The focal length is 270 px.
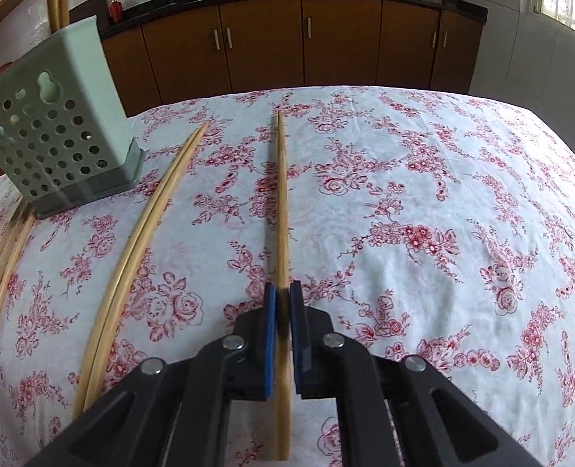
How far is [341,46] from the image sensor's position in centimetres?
103.2

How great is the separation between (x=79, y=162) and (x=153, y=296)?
12.5 centimetres

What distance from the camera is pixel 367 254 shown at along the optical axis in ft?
0.462

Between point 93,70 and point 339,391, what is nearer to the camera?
point 339,391

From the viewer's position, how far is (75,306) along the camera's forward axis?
0.122 m

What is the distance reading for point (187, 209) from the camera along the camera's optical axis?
0.167 m

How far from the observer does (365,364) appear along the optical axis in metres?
0.068

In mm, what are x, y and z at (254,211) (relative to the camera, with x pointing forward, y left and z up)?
(163, 21, 13)

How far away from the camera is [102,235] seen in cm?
15.5

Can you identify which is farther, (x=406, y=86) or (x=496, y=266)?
(x=406, y=86)

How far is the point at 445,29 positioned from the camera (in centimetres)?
92.2

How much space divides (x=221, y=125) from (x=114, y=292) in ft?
0.580

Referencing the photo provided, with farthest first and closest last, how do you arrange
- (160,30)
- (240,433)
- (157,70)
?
(157,70)
(160,30)
(240,433)

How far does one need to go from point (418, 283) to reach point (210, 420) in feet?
0.393

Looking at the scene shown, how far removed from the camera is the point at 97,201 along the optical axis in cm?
17.8

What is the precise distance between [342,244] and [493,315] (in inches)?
3.99

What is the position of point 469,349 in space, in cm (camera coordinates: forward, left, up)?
(10.2, -9.4, -6.0)

